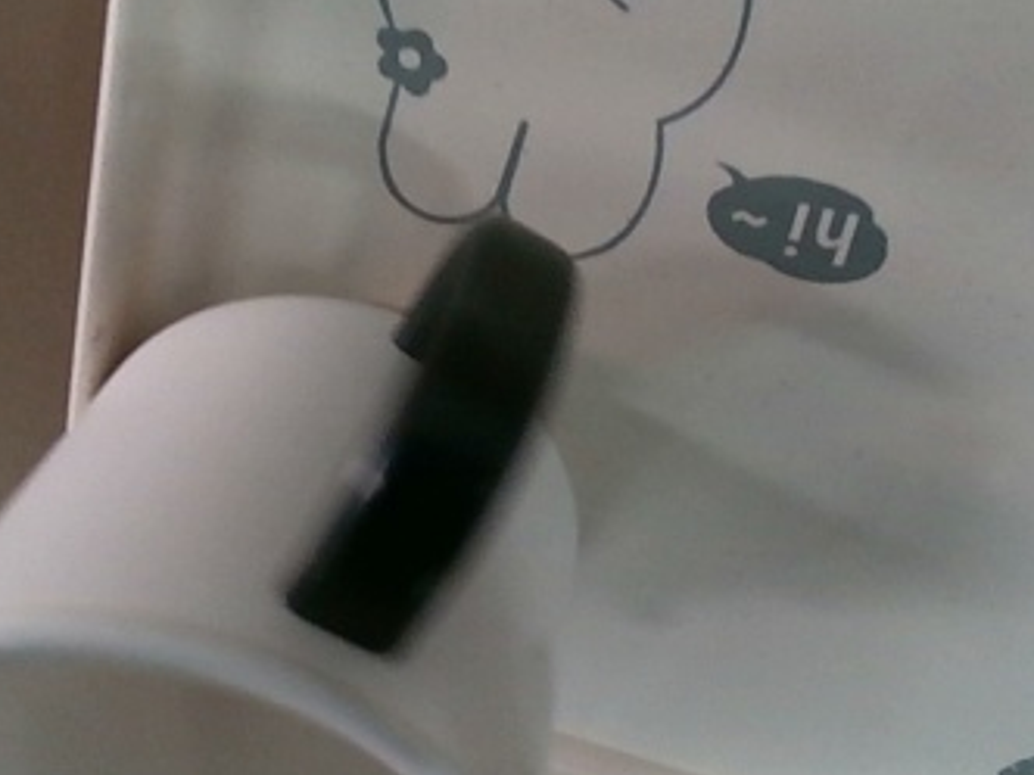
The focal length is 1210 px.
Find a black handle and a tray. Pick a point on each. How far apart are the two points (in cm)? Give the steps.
Black handle: at (481, 331), depth ≈ 12.5 cm
Tray: at (1007, 66), depth ≈ 16.7 cm
Offset across the image ≈ 8.1 cm
Depth offset = 16.7 - 12.5 = 4.2 cm
Distance = sqrt(offset across the image^2 + depth offset^2) = sqrt(8.1^2 + 4.2^2) = 9.1 cm
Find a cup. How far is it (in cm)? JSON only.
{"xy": [207, 617], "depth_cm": 13.0}
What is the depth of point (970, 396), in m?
0.197
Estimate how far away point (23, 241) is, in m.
0.204
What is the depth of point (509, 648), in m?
0.159
